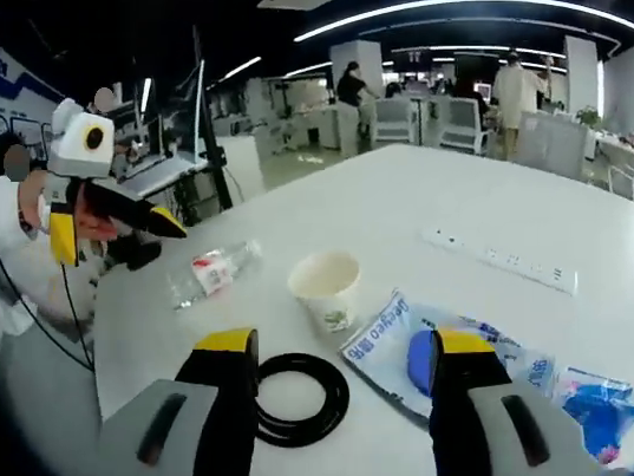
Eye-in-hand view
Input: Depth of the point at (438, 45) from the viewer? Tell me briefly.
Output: The camera is 3.68 m from the point at (438, 45).
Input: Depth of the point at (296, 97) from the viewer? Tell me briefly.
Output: The camera is 4.67 m from the point at (296, 97).
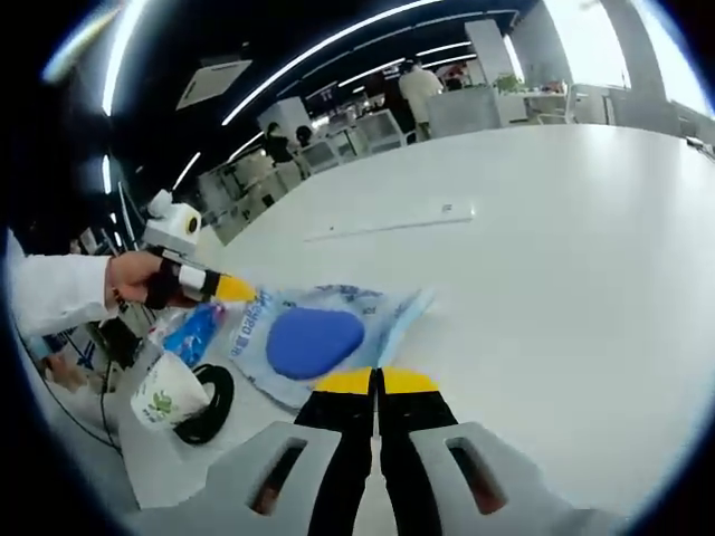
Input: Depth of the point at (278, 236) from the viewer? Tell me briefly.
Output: The camera is 0.51 m from the point at (278, 236).
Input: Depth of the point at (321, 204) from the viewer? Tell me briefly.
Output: The camera is 0.57 m from the point at (321, 204).
